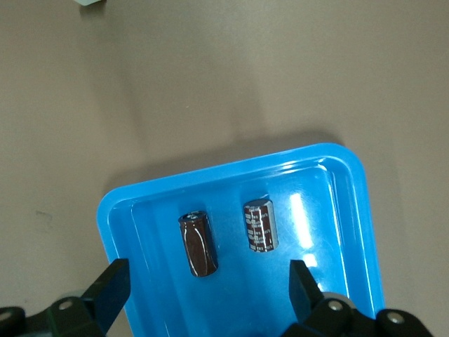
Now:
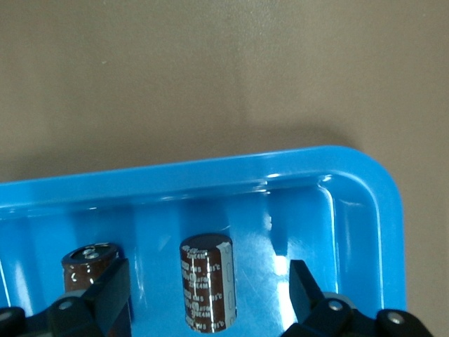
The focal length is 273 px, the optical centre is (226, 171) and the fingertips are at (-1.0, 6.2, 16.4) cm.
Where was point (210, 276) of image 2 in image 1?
[262, 220]
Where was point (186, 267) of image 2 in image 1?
[249, 217]
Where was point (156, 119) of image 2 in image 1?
[216, 137]
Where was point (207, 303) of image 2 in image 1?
[262, 235]
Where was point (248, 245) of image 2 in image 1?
[280, 204]
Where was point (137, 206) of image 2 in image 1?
[213, 188]
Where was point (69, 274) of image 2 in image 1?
[184, 227]
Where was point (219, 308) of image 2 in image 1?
[269, 237]
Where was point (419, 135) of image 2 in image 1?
[377, 129]
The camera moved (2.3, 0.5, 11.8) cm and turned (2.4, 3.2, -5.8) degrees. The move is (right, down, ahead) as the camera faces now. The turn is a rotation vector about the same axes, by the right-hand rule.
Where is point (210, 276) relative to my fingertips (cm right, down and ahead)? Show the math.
Same point in image 1: (262, 220)
Lens distortion: small
With the camera's turn undone = (262, 220) rotated by (-2.4, -3.2, 5.8) degrees = (241, 234)
Parallax in y = 234 − 276 = -42 px
Pixels from centre = 234 − 171 = 63 px
Depth = (focal length × move down − pixels from centre × move ahead) / parallax = (273 × 0.5 − 63 × 11.8) / (-42) = (136.5 − 743.4) / (-42) = -606.9 / (-42) = 14.4 cm
Right of the camera = (x − centre x) × depth / focal length = (210 − 226) × 14.4 / 273 = -0.8 cm
Down from the camera = (y − centre y) × depth / focal length = (276 − 171) × 14.4 / 273 = 5.5 cm
Offset = (right, down, depth) − fingertips = (-0.8, 5.5, 14.4) − (-1.0, 6.2, 16.4) = (0.2, -0.7, -2.0) cm
Would the fingertips close on that exact spot? yes
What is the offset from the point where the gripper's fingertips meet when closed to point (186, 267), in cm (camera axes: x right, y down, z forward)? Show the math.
Same point in image 1: (249, 217)
Lens distortion: small
With the camera's turn undone = (249, 217) rotated by (-2.4, -3.2, 5.8) degrees = (228, 230)
Parallax in x = 228 − 186 = 42 px
Pixels from centre = 228 − 226 = 2 px
Depth = (focal length × move right − pixels from centre × move ahead) / parallax = (273 × 2.3 − 2 × 11.8) / 42 = (627.9 − 23.6) / 42 = 604.3 / 42 = 14.4 cm
Right of the camera = (x − centre x) × depth / focal length = (186 − 226) × 14.4 / 273 = -2.1 cm
Down from the camera = (y − centre y) × depth / focal length = (267 − 171) × 14.4 / 273 = 5.1 cm
Offset = (right, down, depth) − fingertips = (-2.1, 5.1, 14.4) − (-1.0, 6.2, 16.4) = (-1.1, -1.1, -2.0) cm
Would the fingertips close on that exact spot? maybe
